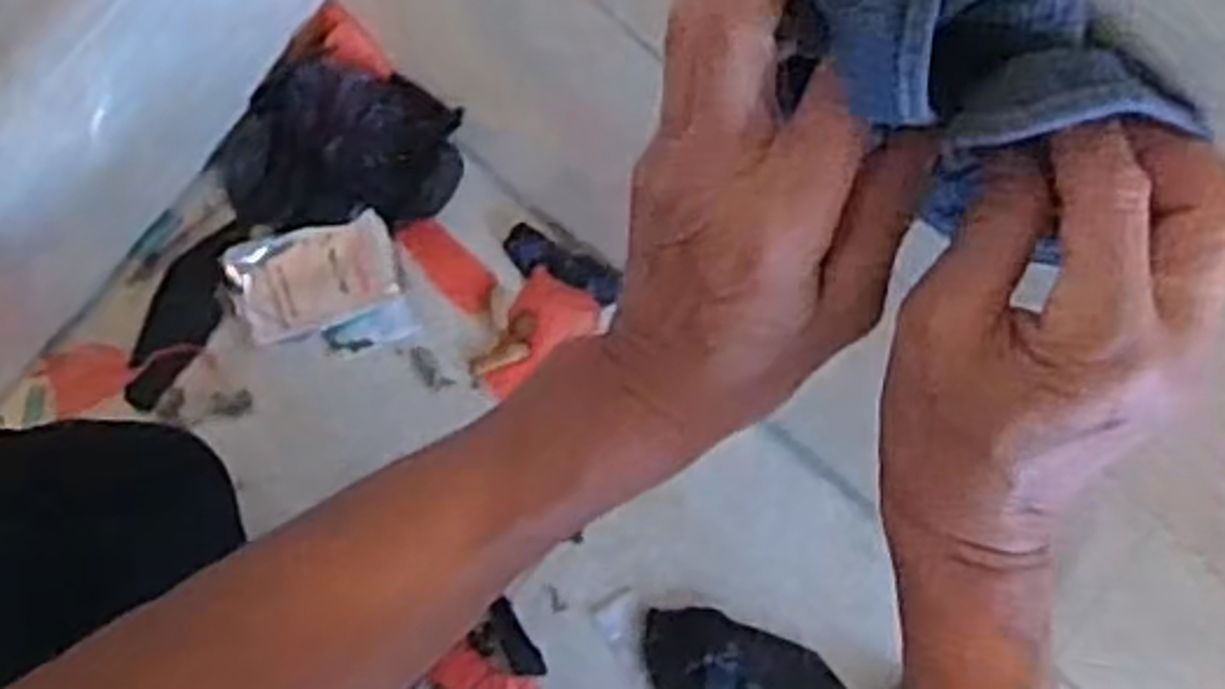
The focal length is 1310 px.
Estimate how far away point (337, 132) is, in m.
0.750
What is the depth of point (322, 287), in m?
0.771
